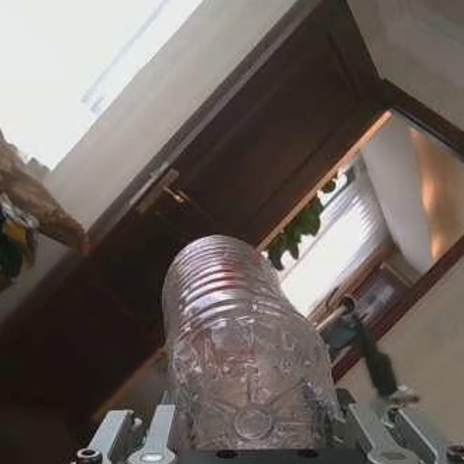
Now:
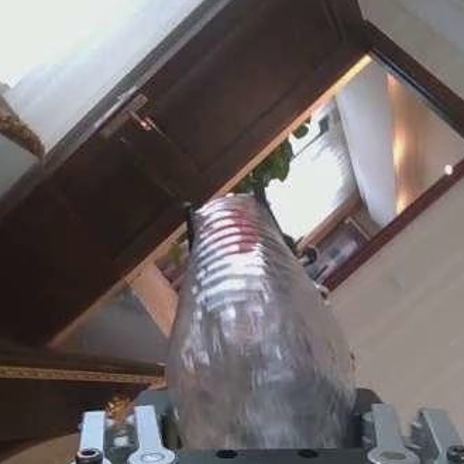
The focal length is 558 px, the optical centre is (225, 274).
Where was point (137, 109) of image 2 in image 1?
[169, 183]
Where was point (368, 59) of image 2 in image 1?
[389, 115]
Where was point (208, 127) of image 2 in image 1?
[238, 193]
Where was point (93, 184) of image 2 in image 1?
[132, 256]
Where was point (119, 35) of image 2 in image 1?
[148, 116]
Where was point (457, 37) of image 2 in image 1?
out of view
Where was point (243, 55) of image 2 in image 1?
[267, 124]
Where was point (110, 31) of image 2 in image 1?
[140, 113]
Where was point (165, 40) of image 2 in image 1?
[192, 117]
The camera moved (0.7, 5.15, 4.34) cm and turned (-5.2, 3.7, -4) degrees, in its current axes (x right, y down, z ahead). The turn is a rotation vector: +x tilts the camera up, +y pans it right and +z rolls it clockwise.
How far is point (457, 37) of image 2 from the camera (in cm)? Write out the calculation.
In image 1: out of view, so can't triangulate
Estimated depth ≈ 259.6 cm
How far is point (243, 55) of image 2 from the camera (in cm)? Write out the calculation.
In image 1: (267, 124)
Lens distortion: small
Corrected for the turn = (267, 124) rotated by (5.2, -3.7, 4) degrees = (244, 71)
Parallax in y = 71 - 55 = 16 px
Pixels from centre = 71 - 274 = -203 px
Depth = (focal length * move down - pixels from centre * move ahead) / parallax = (558 * 5.15 - (-203) * 4.34) / 16 = (2873.7 - (-881.02)) / 16 = 3754.72 / 16 = 234.7 cm
